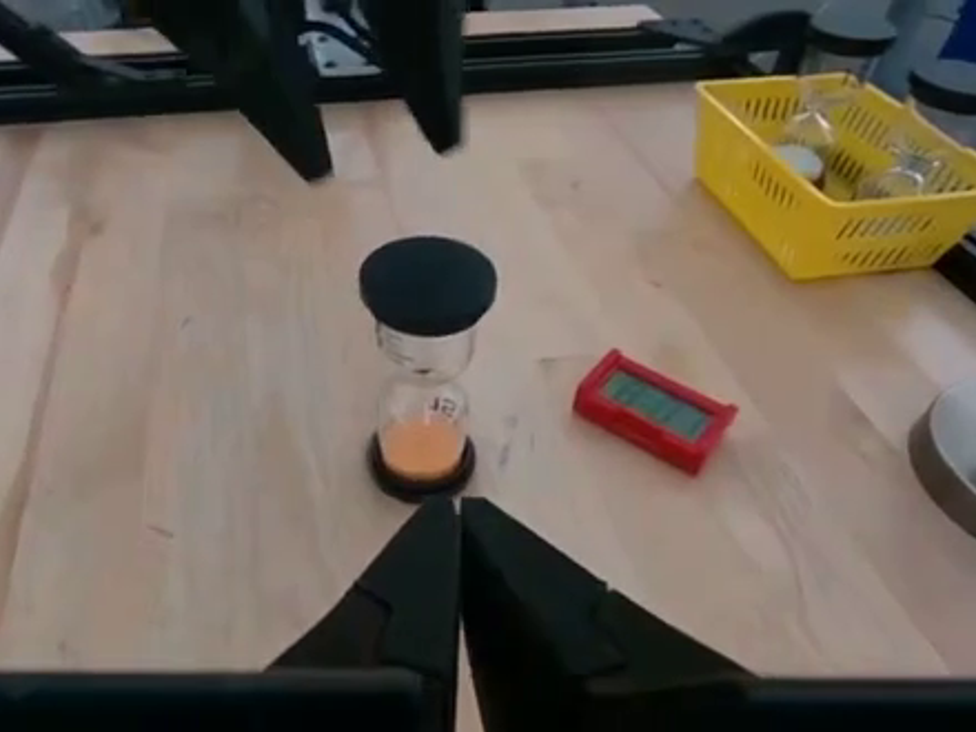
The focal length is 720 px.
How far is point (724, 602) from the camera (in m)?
0.270
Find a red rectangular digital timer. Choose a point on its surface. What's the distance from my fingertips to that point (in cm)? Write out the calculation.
Where the fingertips would meet: at (453, 526), depth ≈ 10.9 cm
Red rectangular digital timer: at (631, 400), depth ≈ 32.5 cm
Forward = object depth - fingertip depth = 32.5 - 10.9 = 21.6 cm
Right of the fingertips ≈ 10.1 cm
Down from the fingertips ≈ -2.0 cm
Distance = sqrt(forward^2 + right^2 + down^2) = sqrt(21.6^2 + 10.1^2 + (-2.0)^2) = 23.9 cm
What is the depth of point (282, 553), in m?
0.282
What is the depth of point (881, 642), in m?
0.259
